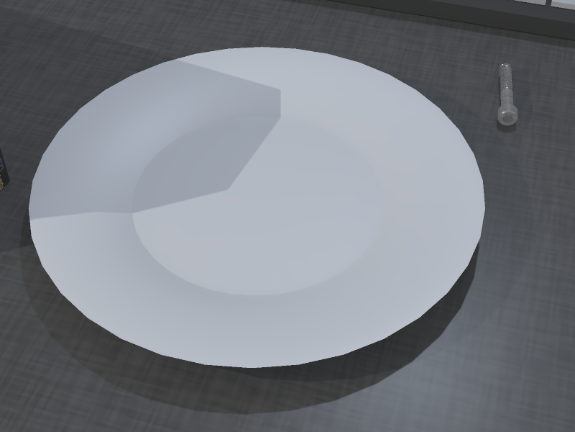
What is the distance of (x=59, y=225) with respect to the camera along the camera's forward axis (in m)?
0.39

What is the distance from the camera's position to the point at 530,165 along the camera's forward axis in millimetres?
431

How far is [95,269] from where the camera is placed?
37.1cm

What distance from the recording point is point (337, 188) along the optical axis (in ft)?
1.36

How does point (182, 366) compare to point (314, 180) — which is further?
point (314, 180)

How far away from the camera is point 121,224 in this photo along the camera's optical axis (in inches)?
15.59

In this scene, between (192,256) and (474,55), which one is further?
(474,55)

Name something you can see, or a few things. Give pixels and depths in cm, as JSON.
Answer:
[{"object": "plate", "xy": [256, 207], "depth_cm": 40.6}]

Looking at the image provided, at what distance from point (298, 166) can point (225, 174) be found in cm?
3.3

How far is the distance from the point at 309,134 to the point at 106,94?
0.10 meters

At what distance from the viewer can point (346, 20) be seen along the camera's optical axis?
51.2 centimetres

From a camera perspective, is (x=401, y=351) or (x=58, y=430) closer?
(x=58, y=430)

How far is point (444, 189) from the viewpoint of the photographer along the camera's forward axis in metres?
0.40

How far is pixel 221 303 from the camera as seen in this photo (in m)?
0.36

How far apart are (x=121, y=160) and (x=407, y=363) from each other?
0.16 m

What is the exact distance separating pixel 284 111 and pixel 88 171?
0.10 m

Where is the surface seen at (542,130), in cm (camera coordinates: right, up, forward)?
(12.2, 4.1, 44.8)

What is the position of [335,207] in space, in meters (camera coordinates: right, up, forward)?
(0.021, 0.004, 0.406)
